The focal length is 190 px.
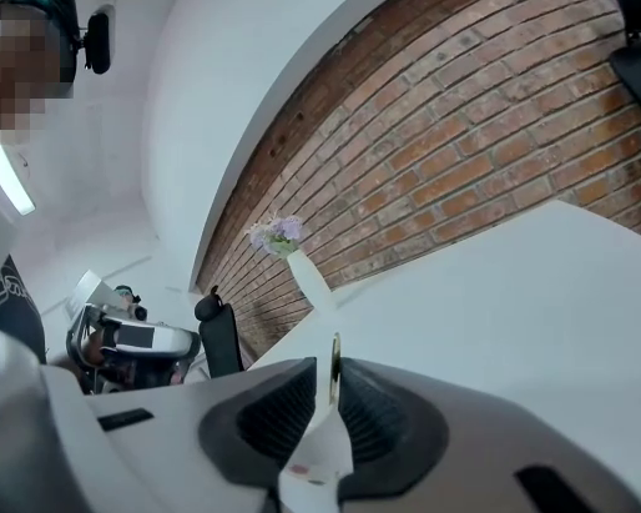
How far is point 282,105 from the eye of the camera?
1.864 ft

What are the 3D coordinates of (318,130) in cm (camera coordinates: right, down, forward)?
(-0.8, -43.5, 58.7)

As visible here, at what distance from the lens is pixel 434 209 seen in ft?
1.54

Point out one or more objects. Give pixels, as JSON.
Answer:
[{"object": "thin handle", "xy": [333, 358]}]

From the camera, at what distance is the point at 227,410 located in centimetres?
4.8

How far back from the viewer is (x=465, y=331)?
0.20m

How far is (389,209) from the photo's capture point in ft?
1.80

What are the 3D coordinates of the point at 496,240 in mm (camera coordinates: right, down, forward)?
(393, -41, 327)

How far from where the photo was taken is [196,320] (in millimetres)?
2194

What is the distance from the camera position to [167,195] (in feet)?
4.53

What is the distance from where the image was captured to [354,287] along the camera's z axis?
664 mm

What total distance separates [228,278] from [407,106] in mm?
1625

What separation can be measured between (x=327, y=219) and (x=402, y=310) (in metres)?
0.46

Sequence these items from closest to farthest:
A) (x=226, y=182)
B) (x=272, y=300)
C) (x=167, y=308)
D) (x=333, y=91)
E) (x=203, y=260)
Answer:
(x=333, y=91) → (x=226, y=182) → (x=272, y=300) → (x=203, y=260) → (x=167, y=308)

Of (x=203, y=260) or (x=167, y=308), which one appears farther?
(x=167, y=308)

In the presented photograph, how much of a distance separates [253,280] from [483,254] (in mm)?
1236

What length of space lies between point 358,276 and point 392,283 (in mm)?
223

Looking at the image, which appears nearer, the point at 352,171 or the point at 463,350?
the point at 463,350
